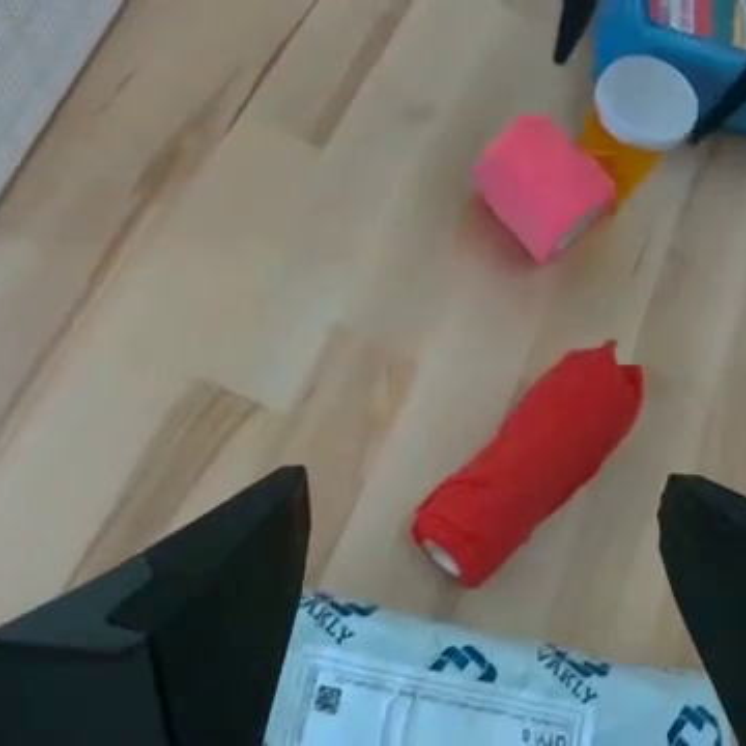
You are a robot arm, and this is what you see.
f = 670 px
Q1. The red roll sits toward which compass direction, east or west, if this photo was taken with the camera level and looking south?
A1. West

Q2. Sweeping across the image from its right edge, which of the red roll or the white cap at [647, 100] would the gripper draw level with first?
A2. The white cap

Q3. To keep a napkin apart from the blue first-aid box at [701, 34], which side of the photo, right or left, should it be placed on?
A3. Left

Q4. Which way should a virtual pan shift the view, left or right, so that the blue first-aid box at [701, 34] drifts toward the edge?
A4. Left

